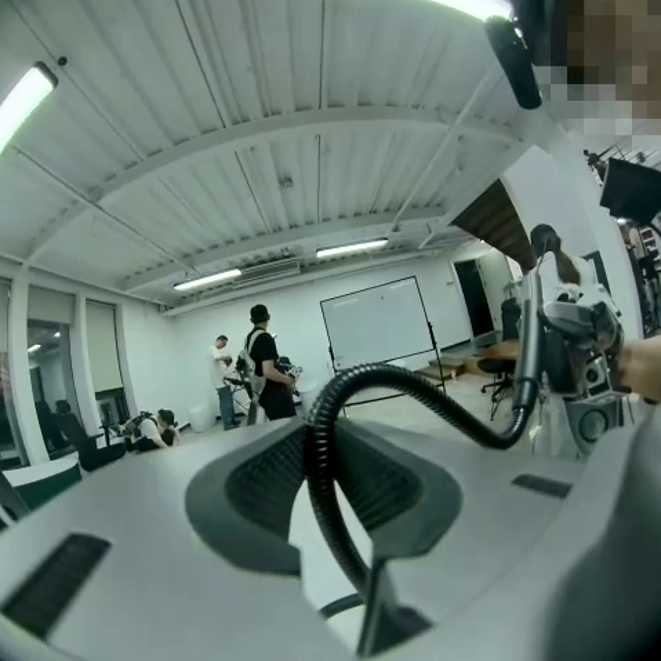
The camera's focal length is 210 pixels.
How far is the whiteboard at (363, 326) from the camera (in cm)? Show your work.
Real span ≈ 113.5 cm
Opposite edges: (328, 335), (424, 313)
Span in pixels = √((424 - 328)² + (335 - 313)²) = 98 px
Distance = focal length · real span / span in pixels = 210 · 113.5 / 98 = 243.2 cm
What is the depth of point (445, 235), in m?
3.80
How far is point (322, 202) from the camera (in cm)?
234.7
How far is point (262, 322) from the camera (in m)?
1.80
